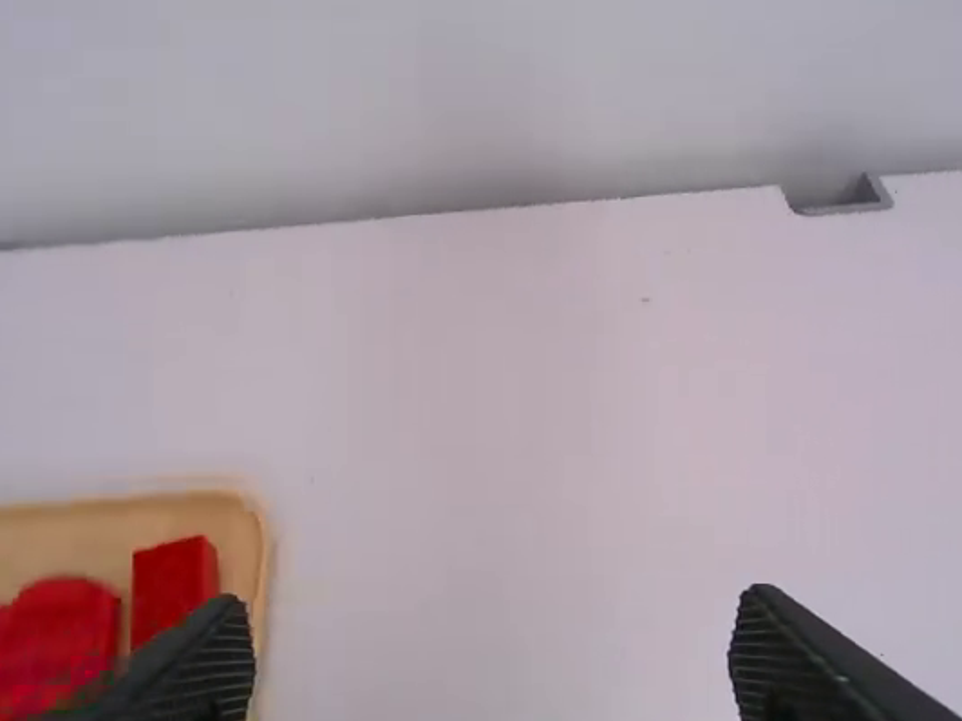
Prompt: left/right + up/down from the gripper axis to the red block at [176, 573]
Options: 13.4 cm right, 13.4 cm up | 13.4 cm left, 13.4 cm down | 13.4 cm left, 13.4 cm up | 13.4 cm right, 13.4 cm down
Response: 13.4 cm left, 13.4 cm down

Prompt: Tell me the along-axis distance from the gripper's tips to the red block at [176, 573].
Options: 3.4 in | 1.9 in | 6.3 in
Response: 6.3 in

